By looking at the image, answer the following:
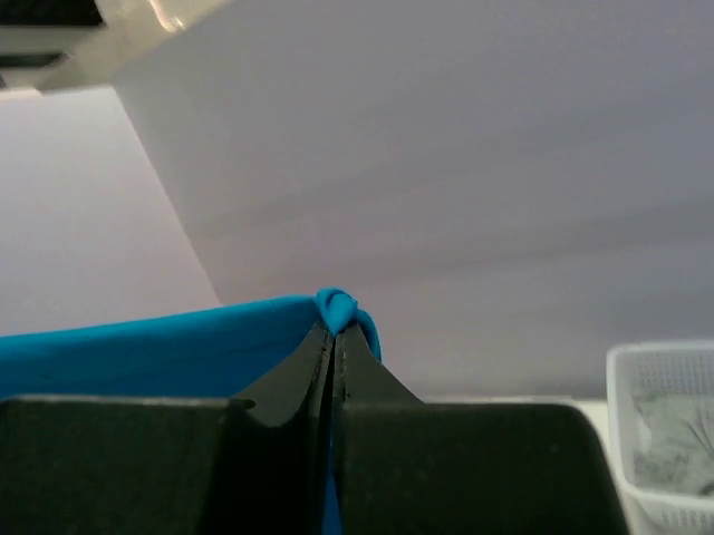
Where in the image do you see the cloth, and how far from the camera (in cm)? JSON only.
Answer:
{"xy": [336, 304], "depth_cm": 14.2}

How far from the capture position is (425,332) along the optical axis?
1006 mm

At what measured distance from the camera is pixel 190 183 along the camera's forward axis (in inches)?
42.56

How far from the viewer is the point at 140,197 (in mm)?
1062

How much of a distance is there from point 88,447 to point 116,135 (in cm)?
119.0

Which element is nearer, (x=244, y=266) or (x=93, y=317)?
(x=93, y=317)

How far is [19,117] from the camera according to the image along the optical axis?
86.0cm

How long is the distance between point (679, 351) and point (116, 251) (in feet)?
3.846

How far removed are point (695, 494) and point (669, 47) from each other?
0.626 m

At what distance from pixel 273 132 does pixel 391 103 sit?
268mm

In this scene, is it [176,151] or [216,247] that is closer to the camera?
[176,151]

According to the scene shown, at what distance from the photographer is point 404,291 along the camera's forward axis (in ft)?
3.209

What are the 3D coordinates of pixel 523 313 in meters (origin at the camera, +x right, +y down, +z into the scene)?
(0.339, 0.080, 0.887)

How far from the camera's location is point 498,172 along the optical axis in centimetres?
78.2

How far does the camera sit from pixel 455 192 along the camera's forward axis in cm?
82.9

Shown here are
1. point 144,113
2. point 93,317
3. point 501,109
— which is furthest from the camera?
point 144,113

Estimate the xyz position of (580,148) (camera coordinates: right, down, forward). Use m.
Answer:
(0.367, -0.207, 0.713)

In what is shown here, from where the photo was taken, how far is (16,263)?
2.699 ft
